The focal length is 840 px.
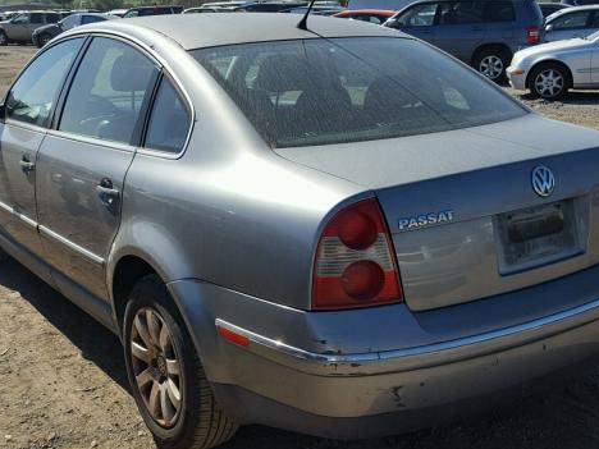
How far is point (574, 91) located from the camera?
15.5 m

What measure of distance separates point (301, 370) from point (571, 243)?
1.12 metres

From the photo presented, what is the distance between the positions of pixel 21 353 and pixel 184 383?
1.75 meters

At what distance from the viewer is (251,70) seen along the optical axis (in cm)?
347

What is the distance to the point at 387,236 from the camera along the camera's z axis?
2.64m

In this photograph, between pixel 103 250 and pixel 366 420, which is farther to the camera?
pixel 103 250

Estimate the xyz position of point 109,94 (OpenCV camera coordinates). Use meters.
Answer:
(-0.89, -0.61, 3.99)

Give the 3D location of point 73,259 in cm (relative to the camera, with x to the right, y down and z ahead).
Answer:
(-107, 16, 403)

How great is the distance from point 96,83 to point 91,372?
1.45 m

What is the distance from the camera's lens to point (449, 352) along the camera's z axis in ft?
8.66

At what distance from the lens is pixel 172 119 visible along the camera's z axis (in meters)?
3.43

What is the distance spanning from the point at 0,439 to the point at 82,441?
1.19 ft

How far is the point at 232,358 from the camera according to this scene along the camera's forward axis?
9.50 feet

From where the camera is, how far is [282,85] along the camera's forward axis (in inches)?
135

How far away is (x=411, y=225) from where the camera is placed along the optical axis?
266cm

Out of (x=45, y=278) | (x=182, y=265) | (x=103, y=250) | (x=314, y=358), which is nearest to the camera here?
(x=314, y=358)

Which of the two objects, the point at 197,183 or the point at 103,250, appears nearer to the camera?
the point at 197,183

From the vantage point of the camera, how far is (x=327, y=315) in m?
2.61

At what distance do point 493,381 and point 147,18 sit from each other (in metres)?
2.57

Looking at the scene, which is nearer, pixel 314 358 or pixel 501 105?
pixel 314 358

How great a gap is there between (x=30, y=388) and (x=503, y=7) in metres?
15.9

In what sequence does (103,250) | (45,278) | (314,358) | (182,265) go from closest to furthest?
(314,358), (182,265), (103,250), (45,278)

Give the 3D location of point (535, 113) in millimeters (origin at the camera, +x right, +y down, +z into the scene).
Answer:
(1090, -514, 3875)
